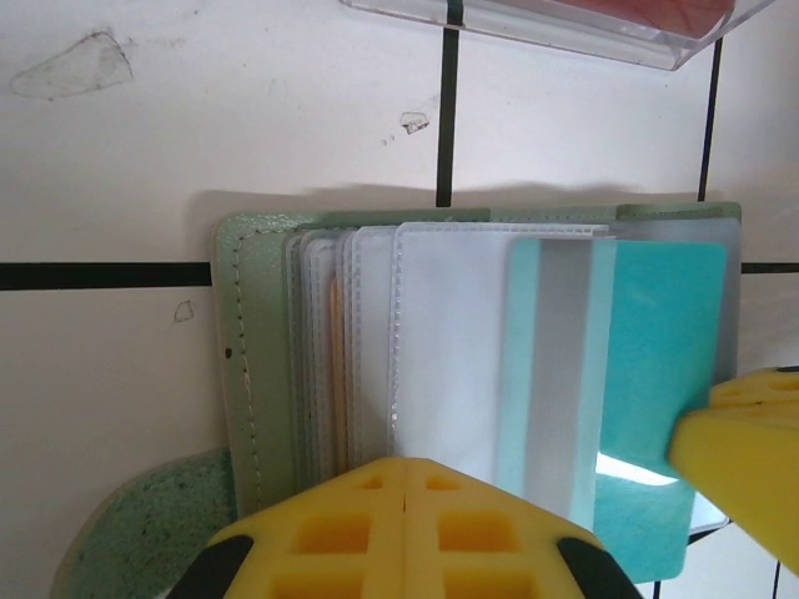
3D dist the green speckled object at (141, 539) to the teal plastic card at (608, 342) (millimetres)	98
